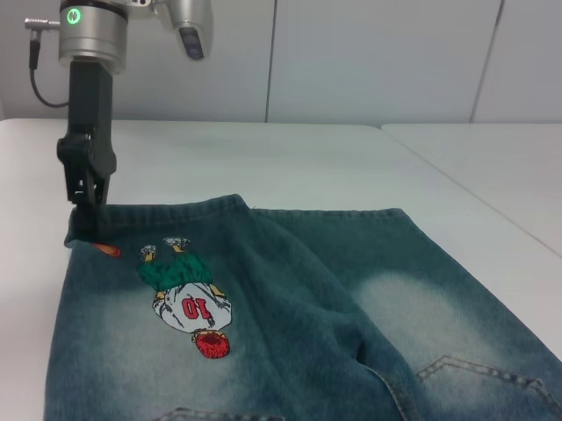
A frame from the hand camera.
white wall visible: True.
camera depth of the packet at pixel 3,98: Not in the image.
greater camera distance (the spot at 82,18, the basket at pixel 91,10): Not in the image.
